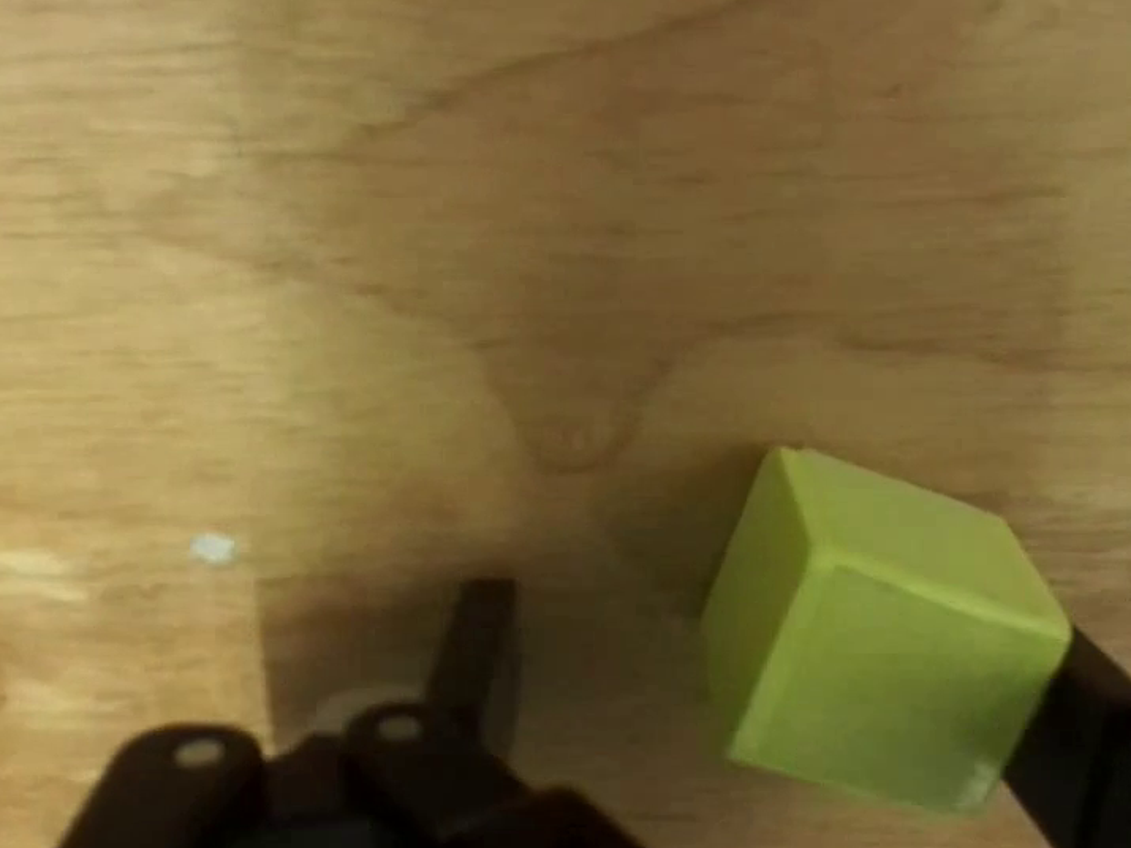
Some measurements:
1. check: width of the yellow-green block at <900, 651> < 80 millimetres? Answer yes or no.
Yes
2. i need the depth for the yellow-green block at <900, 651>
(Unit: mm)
129 millimetres
